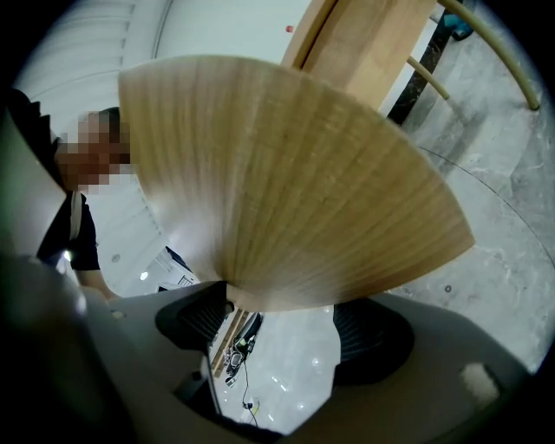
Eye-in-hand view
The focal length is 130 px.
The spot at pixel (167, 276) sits 6.12 meters from the camera.
